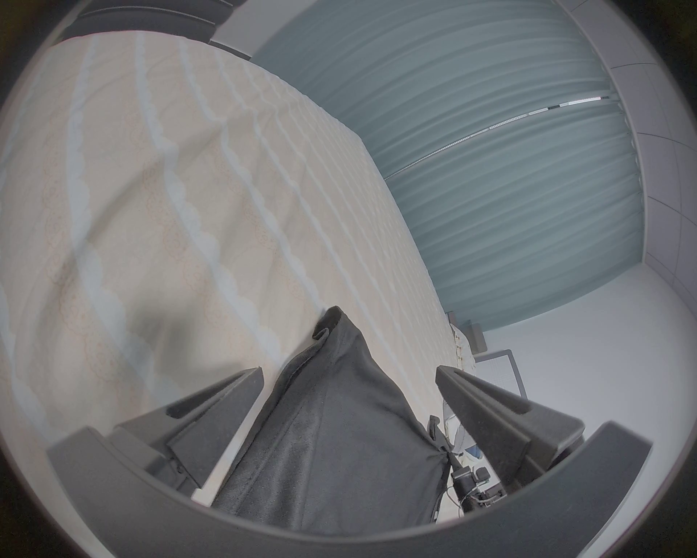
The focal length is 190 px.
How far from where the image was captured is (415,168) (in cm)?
113.5

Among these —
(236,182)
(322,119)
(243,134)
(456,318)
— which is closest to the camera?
(236,182)

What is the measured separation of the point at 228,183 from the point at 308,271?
0.385 feet

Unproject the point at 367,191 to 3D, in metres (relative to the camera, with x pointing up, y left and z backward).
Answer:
(0.269, -0.060, -0.552)

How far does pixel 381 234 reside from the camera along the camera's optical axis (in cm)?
50.0

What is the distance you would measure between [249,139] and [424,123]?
1312 millimetres

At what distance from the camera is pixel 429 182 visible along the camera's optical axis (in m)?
1.154

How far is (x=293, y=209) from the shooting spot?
0.213m

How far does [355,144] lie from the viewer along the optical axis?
2.497ft

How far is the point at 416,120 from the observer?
3.186ft

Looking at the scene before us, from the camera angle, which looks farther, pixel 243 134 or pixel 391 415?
pixel 391 415

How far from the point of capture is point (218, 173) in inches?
5.27

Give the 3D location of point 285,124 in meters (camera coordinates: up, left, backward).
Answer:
(0.272, 0.110, -0.265)

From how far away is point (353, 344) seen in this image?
21.1 cm

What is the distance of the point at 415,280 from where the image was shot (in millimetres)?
690

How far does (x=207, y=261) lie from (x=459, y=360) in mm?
1403

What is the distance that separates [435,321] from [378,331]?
25.34 inches

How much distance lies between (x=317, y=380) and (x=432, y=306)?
0.832m

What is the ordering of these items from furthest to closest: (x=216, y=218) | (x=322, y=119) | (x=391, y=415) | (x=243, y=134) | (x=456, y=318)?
(x=456, y=318)
(x=322, y=119)
(x=391, y=415)
(x=243, y=134)
(x=216, y=218)

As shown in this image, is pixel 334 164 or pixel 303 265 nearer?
pixel 303 265

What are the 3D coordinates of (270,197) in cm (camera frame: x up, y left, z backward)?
(8.7, 8.3, -18.5)

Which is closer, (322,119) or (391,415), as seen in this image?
(391,415)

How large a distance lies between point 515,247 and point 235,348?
1759mm
